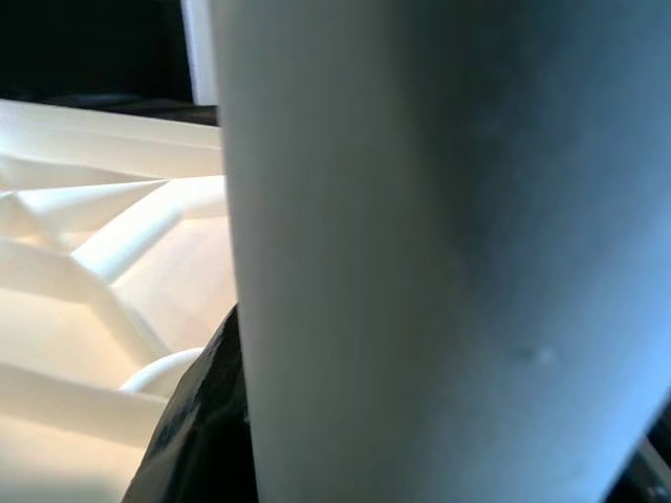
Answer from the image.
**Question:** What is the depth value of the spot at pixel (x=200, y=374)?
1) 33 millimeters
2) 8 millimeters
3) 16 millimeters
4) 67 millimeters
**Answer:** 4

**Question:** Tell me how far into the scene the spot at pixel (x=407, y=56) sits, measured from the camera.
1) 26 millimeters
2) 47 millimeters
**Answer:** 2

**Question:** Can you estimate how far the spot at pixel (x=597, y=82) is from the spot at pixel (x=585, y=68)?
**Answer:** 2 millimeters

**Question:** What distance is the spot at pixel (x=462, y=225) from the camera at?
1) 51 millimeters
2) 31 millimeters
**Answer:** 1

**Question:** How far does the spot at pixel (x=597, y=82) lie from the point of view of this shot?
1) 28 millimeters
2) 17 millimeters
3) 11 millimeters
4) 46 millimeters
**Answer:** 4

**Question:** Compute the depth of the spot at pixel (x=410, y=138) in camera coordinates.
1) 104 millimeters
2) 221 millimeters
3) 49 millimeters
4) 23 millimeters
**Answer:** 3

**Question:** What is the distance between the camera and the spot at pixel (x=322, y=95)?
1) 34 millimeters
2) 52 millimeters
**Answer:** 2

